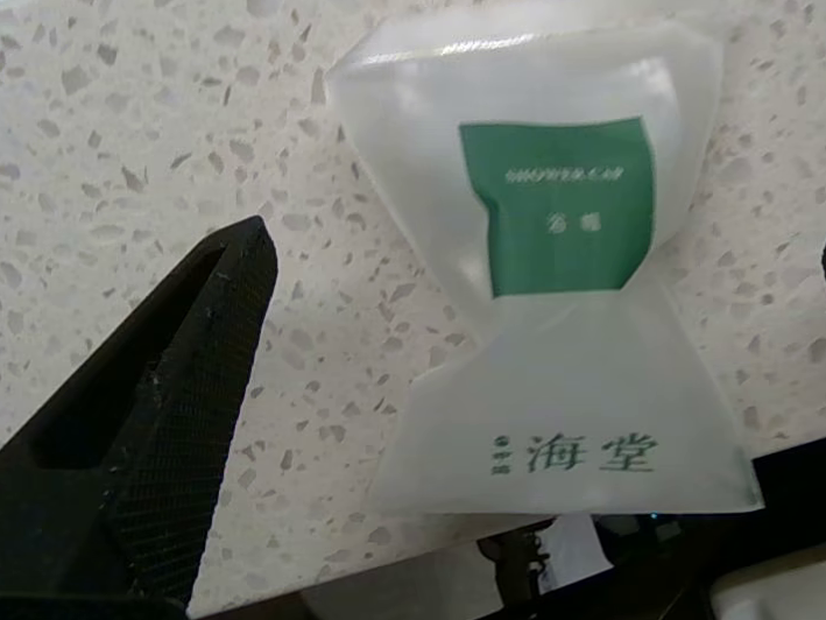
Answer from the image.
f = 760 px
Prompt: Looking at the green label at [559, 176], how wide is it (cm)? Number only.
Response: 2.5

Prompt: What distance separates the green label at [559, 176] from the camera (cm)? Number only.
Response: 11.0

